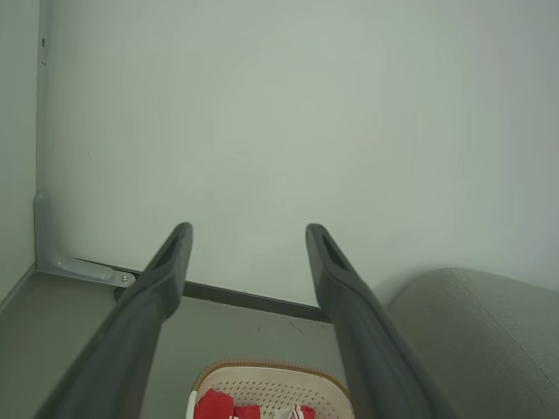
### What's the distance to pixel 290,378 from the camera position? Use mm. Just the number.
510

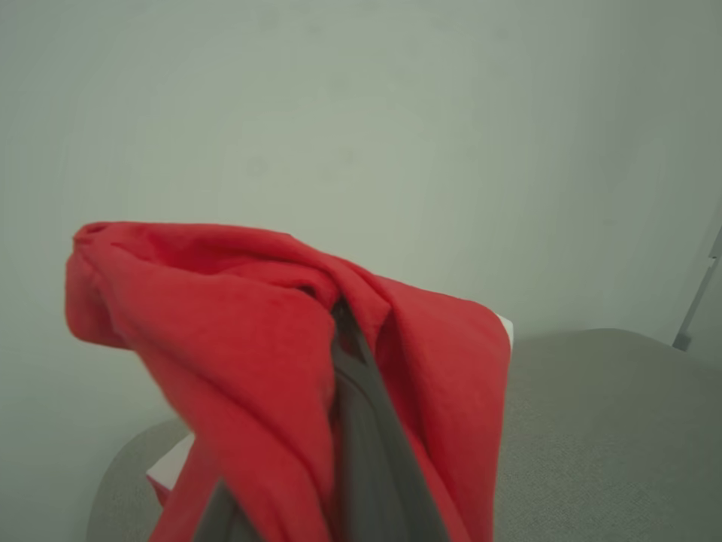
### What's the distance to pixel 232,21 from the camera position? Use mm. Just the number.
367

